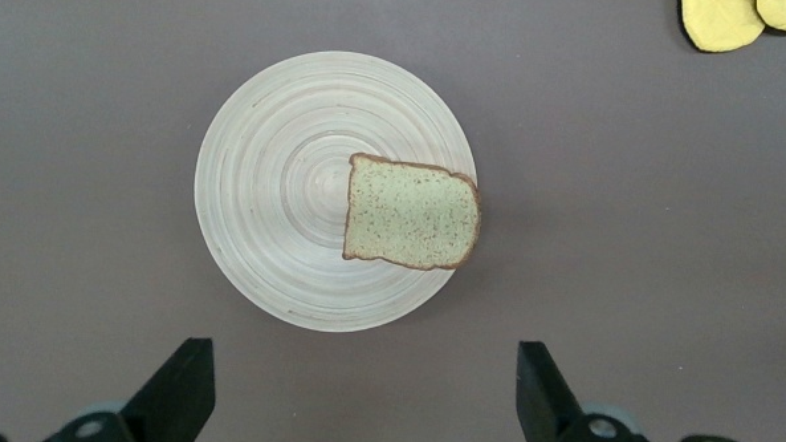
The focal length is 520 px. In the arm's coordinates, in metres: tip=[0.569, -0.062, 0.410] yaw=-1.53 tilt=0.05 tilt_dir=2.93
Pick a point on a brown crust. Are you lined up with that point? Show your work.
Brown crust: pixel (374, 158)
Where the gripper would land: (395, 168)
Gap right in the image ≈ -0.022 m
Gap up in the image ≈ 0.010 m
Image right, in the arm's axes = (cos(yaw), sin(yaw)) = (cos(-1.53), sin(-1.53)) = (0.041, -0.999)
Image up, in the arm's axes = (-sin(yaw), cos(yaw)) = (0.999, 0.041)
Move = gap right × image right + gap up × image up = -0.022 × (0.041, -0.999) + 0.010 × (0.999, 0.041) = (0.009, 0.022) m
New position = tip + move = (0.569, -0.062) + (0.009, 0.022) = (0.578, -0.040) m
Length of the move = √(0.009² + 0.022²) = 0.024 m
Lined up (within 0.02 m)? 0.024 ≥ 0.02, so no
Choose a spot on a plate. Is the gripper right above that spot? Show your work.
Plate: pixel (280, 144)
Where the gripper would land: (395, 168)
Gap right in the image ≈ -0.124 m
Gap up in the image ≈ 0.026 m
Image right, in the arm's axes = (cos(yaw), sin(yaw)) = (cos(-1.53), sin(-1.53)) = (0.041, -0.999)
Image up, in the arm's axes = (-sin(yaw), cos(yaw)) = (0.999, 0.041)
Move = gap right × image right + gap up × image up = -0.124 × (0.041, -0.999) + 0.026 × (0.999, 0.041) = (0.021, 0.125) m
New position = tip + move = (0.569, -0.062) + (0.021, 0.125) = (0.590, 0.063) m
Length of the move = √(0.021² + 0.125²) = 0.127 m
Lined up (within 0.02 m)? 0.127 ≥ 0.02, so no
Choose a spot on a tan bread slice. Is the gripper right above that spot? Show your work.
Tan bread slice: pixel (412, 217)
Where the gripper would land: (395, 168)
Gap right in the image ≈ 0.018 m
Gap up in the image ≈ -0.050 m
Image right, in the arm's axes = (cos(yaw), sin(yaw)) = (cos(-1.53), sin(-1.53)) = (0.041, -0.999)
Image up, in the arm's axes = (-sin(yaw), cos(yaw)) = (0.999, 0.041)
Move = gap right × image right + gap up × image up = 0.018 × (0.041, -0.999) + (-0.050) × (0.999, 0.041) = (-0.049, -0.020) m
New position = tip + move = (0.569, -0.062) + (-0.049, -0.020) = (0.520, -0.082) m
Length of the move = √((-0.049)² + (-0.020)²) = 0.053 m
Lined up (within 0.02 m)? 0.053 ≥ 0.02, so no
